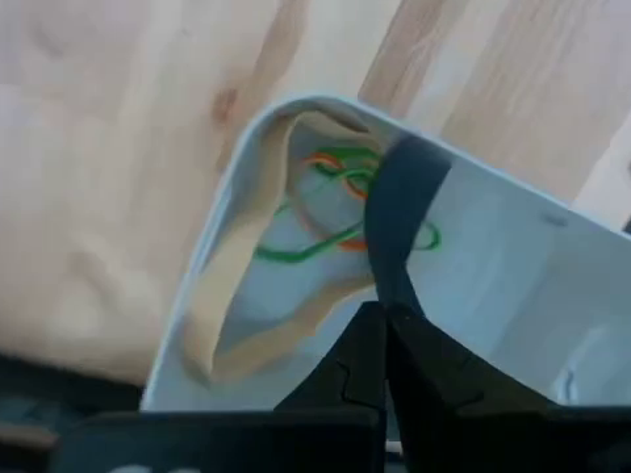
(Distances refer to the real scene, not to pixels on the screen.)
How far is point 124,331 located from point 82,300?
0.026 metres

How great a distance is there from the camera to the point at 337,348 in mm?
77

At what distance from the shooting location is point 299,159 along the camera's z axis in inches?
8.04

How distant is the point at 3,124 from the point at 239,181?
0.325 feet

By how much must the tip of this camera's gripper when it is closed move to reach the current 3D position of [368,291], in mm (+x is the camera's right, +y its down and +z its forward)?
(13, 9, 122)

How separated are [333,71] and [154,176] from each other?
0.311 feet

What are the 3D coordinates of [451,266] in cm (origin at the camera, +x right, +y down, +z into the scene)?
(7.7, 1.7, 23.6)

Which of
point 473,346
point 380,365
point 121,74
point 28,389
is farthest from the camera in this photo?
point 473,346

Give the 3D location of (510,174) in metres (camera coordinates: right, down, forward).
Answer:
(0.105, -0.033, 0.222)

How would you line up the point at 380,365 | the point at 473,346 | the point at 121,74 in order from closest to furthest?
the point at 380,365 < the point at 121,74 < the point at 473,346

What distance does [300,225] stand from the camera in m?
0.216

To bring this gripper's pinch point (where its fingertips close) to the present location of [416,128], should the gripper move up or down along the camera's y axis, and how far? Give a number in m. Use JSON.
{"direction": "up", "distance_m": 0.073}

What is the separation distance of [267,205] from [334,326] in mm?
81

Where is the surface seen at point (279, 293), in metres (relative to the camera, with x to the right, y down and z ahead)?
(-0.019, 0.030, 0.228)

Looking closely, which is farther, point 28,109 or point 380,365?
point 28,109

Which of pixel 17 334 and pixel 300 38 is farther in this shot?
pixel 17 334

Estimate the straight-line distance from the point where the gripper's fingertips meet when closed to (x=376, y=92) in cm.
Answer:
12.7

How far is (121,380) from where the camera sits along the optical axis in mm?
233

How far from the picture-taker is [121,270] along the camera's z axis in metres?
0.213

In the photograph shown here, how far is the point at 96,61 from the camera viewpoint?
0.180 m

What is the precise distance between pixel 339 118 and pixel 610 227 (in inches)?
6.97

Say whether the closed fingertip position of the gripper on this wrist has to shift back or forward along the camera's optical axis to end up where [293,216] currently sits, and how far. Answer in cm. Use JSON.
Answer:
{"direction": "forward", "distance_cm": 10.5}

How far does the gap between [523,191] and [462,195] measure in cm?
3.6

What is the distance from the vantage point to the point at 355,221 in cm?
21.9

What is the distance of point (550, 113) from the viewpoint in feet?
0.701

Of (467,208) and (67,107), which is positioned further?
(467,208)

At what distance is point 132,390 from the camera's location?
9.07 inches
